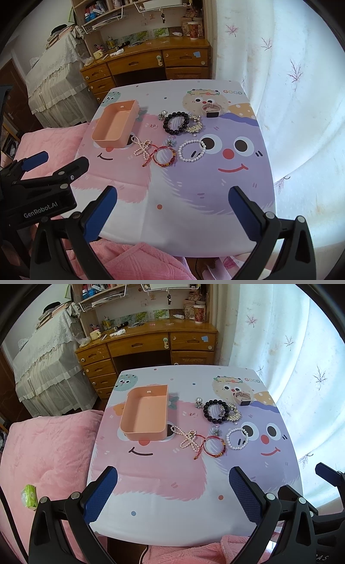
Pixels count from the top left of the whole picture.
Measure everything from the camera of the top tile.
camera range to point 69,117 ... 1319 millimetres.
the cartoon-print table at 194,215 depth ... 276 millimetres.
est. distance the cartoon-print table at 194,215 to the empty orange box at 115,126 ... 397 millimetres.
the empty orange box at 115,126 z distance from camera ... 454 millimetres.
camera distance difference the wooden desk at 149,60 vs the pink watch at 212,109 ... 417 millimetres.
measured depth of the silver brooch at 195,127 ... 387 millimetres.
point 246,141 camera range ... 356 millimetres.
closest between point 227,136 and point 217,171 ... Point 217,171.
